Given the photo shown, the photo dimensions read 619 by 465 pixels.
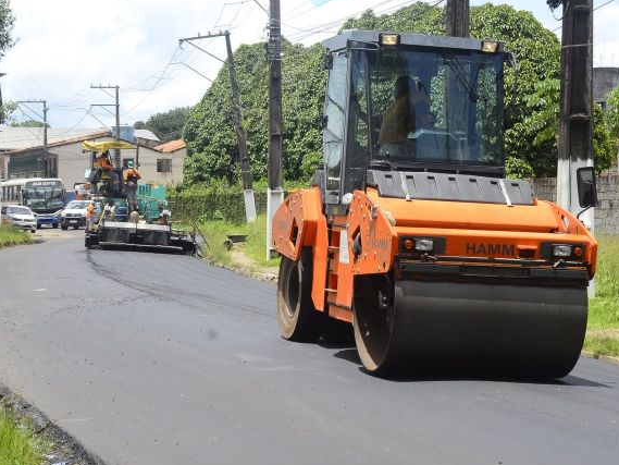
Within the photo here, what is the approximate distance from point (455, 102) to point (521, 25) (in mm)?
34263

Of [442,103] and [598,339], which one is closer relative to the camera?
[442,103]

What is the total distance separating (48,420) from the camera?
29.1 ft

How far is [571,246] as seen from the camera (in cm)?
1011

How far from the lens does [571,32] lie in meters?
17.0

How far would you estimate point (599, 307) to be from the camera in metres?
16.9

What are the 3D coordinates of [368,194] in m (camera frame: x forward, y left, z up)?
(11.07, -0.57, 0.37)

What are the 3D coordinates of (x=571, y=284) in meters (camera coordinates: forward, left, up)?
(10.19, -2.35, -0.47)

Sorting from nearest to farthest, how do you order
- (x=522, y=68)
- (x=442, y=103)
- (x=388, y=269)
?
(x=388, y=269)
(x=442, y=103)
(x=522, y=68)

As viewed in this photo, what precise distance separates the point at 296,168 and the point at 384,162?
162 feet

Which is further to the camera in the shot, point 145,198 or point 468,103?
point 145,198

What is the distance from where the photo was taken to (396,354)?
10.2m

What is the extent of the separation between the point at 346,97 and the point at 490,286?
294 cm

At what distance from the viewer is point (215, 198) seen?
2252 inches

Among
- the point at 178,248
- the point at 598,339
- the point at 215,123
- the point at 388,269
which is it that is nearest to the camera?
the point at 388,269

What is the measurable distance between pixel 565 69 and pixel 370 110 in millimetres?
6265

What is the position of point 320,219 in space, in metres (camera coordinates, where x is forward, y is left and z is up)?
(12.79, -0.12, 0.15)

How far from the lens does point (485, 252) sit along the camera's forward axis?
9965 millimetres

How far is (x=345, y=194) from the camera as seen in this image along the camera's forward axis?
12.0m

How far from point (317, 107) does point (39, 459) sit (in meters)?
51.7

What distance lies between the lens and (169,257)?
3162cm

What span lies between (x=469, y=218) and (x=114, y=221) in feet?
83.0

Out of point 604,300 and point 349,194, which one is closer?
point 349,194
